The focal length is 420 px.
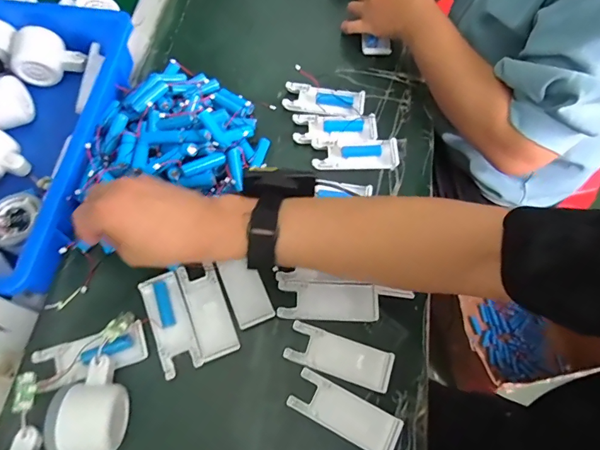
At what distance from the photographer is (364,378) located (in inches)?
16.60

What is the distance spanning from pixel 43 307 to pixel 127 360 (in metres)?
0.108

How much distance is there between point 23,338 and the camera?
0.413 m

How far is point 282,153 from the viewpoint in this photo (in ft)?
1.754

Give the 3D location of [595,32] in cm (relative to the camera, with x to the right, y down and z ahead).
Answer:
(27.3, -17.8, 39.8)

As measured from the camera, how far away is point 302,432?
406 mm

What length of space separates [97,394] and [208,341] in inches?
4.33

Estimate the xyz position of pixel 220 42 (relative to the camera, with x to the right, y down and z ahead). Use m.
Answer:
(-0.116, -0.264, 0.606)

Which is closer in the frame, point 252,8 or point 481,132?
point 481,132

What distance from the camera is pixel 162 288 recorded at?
0.447m

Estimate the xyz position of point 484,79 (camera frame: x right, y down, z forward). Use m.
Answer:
(0.213, -0.168, 0.490)

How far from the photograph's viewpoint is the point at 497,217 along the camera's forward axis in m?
0.332

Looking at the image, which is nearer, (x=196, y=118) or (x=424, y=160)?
(x=196, y=118)

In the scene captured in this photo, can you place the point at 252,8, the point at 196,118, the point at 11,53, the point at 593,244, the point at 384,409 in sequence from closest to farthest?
the point at 593,244, the point at 384,409, the point at 196,118, the point at 11,53, the point at 252,8

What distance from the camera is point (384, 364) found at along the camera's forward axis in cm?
42.3

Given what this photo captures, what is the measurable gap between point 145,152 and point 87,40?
0.221 metres

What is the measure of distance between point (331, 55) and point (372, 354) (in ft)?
1.380

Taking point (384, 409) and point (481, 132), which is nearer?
point (384, 409)

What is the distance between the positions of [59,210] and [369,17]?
45.4cm

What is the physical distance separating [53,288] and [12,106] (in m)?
0.237

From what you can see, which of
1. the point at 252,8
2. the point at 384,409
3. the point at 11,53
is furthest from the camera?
the point at 252,8

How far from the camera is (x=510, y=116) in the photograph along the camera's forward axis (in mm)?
472

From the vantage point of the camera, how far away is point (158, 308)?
438mm
